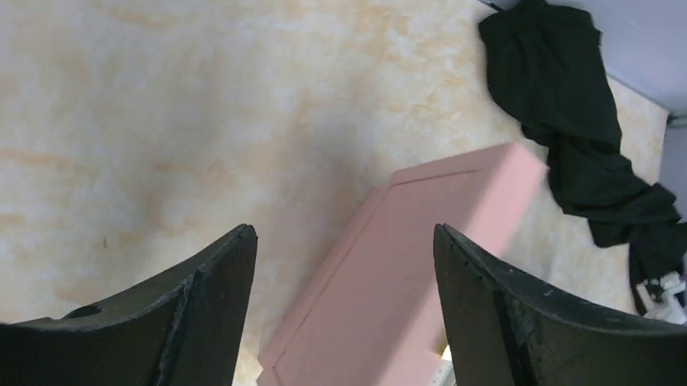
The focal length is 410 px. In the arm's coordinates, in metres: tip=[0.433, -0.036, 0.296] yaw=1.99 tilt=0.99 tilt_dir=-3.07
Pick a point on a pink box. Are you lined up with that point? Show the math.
Pink box: pixel (352, 352)
Spot straight below the gripper: (211, 206)
Gap right in the image ≈ 0.049 m
Gap up in the image ≈ -0.081 m
Image right, in the arm's axes = (cos(yaw), sin(yaw)) = (cos(1.99), sin(1.99)) = (-0.407, 0.913)
Image up, in the arm's axes = (-sin(yaw), cos(yaw)) = (-0.913, -0.407)
Move = gap right × image right + gap up × image up = 0.049 × (-0.407, 0.913) + (-0.081) × (-0.913, -0.407) = (0.054, 0.078) m
Target = tip + move = (0.433, -0.036) + (0.054, 0.078) = (0.487, 0.042) m
Length of the move = √(0.054² + 0.078²) = 0.095 m
Lined up (within 0.02 m)? 0.095 ≥ 0.02, so no
